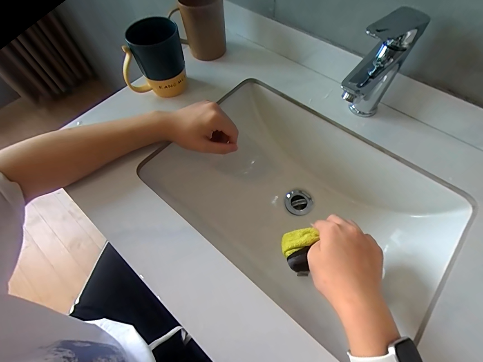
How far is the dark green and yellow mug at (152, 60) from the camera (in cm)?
42.0
